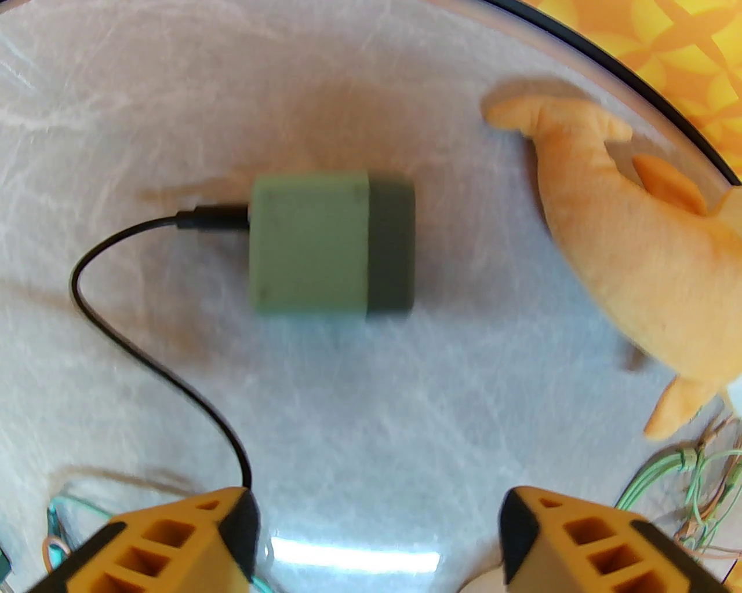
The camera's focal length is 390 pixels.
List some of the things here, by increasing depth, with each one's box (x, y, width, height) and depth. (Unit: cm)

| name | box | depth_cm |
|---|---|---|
| orange plush toy | [486, 96, 256, 344] | 10.3 |
| green cube device | [249, 172, 166, 141] | 10.4 |

